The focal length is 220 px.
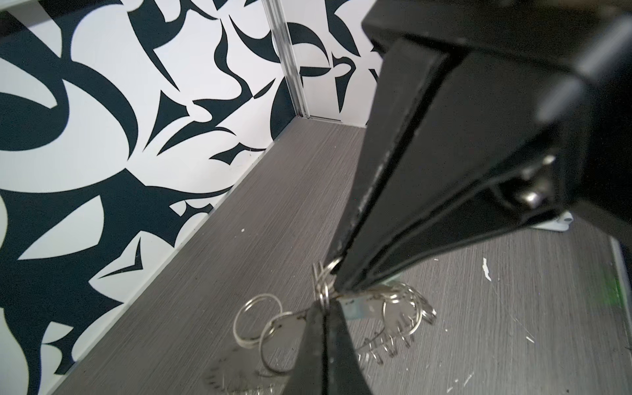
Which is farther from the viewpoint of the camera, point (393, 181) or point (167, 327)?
point (167, 327)

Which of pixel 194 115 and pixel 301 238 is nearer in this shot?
pixel 301 238

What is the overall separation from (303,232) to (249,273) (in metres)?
0.126

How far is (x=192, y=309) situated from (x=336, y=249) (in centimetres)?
44.0

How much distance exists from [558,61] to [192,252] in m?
0.566

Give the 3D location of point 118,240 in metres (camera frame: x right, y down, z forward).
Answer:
(-0.391, 0.092, 0.418)

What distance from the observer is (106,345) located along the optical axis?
0.387 m

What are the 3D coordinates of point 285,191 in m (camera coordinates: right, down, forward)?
(-0.092, 0.006, 0.538)

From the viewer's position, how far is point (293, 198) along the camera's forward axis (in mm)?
519

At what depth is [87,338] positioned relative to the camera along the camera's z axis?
0.409 meters

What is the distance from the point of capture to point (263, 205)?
1.716 feet

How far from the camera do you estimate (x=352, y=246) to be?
0.243ft

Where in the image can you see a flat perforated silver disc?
[239,373]

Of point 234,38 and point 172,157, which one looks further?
point 234,38

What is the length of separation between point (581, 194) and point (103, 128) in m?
0.547

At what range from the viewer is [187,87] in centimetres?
46.4

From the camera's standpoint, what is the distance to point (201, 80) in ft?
1.597

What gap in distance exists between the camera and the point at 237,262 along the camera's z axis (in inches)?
17.36
